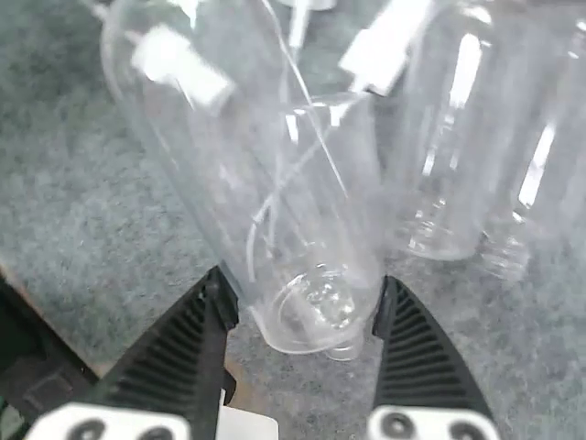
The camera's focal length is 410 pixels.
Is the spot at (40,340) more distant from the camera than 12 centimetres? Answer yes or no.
Yes
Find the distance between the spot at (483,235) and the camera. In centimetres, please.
20.2 centimetres
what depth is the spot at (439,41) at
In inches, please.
7.3 inches
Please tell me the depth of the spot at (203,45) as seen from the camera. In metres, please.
0.175 metres
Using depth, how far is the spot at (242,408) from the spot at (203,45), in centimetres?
17.1 centimetres
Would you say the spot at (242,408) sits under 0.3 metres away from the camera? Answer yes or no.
Yes
